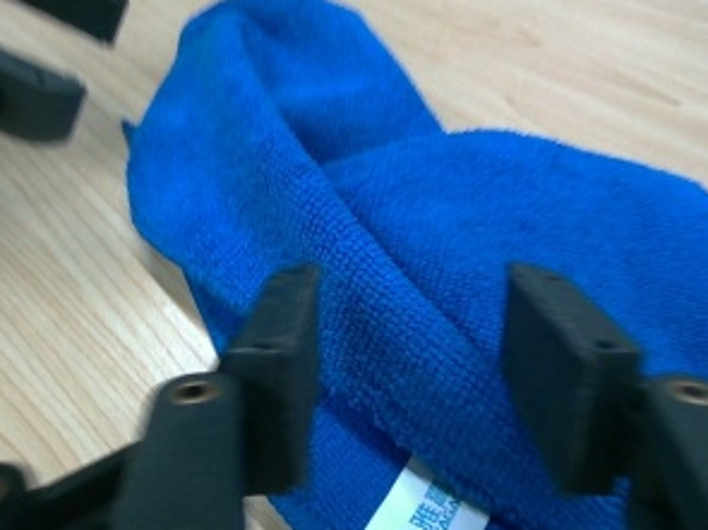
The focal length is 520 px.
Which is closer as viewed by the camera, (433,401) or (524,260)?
(433,401)

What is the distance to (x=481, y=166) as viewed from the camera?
14.8cm

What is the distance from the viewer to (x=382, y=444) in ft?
0.333

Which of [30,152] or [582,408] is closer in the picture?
[582,408]

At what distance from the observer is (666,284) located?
0.127 meters

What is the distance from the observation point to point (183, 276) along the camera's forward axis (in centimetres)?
17.1

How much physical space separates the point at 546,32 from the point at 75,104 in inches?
8.74

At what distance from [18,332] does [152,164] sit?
6.6 cm

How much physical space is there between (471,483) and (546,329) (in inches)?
1.31

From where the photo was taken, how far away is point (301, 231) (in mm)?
123

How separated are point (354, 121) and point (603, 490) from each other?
0.442 feet

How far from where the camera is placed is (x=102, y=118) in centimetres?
22.6

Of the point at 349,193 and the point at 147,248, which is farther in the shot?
the point at 147,248

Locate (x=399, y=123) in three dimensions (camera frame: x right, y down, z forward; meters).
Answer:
(0.016, -0.048, 0.177)

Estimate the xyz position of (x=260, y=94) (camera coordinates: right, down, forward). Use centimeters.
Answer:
(-2.9, -5.3, 16.4)

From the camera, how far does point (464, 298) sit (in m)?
0.112

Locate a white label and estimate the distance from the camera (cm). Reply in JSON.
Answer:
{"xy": [421, 528], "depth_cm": 9.1}

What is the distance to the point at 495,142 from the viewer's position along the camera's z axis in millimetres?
157
